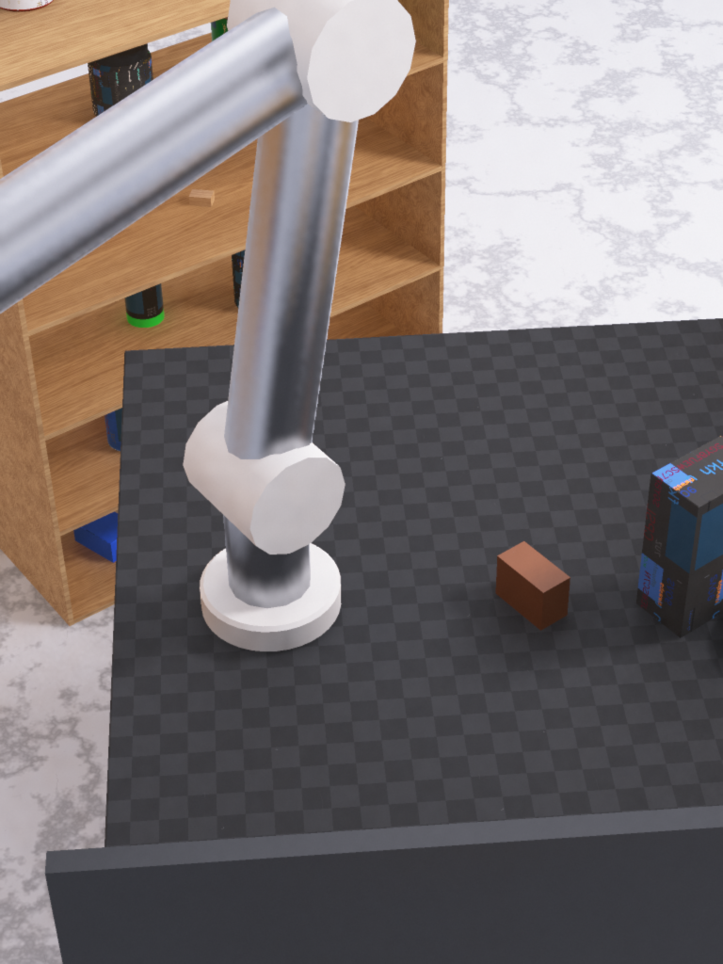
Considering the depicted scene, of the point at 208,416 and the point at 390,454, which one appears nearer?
the point at 208,416

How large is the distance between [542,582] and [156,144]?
636 mm

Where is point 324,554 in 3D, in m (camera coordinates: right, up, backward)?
(-0.038, -0.075, -1.877)

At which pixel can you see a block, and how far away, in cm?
(532, 586), 181.6 cm

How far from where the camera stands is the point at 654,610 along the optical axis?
1843 millimetres

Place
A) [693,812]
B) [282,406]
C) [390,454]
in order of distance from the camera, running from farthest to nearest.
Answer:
[390,454]
[282,406]
[693,812]

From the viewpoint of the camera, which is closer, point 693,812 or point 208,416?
point 693,812

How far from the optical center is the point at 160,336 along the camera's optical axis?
2.700 metres

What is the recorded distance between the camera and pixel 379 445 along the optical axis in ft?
6.785

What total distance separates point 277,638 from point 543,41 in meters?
2.700

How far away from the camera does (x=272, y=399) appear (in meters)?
1.667

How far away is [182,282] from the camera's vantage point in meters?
2.808

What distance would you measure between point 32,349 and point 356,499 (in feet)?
2.812

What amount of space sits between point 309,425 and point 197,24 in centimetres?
82.2

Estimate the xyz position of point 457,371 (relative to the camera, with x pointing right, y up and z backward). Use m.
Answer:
(0.114, 0.131, -2.174)

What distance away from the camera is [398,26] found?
1.489 m

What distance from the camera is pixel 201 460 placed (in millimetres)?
1744

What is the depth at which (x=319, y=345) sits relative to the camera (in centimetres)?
165.9
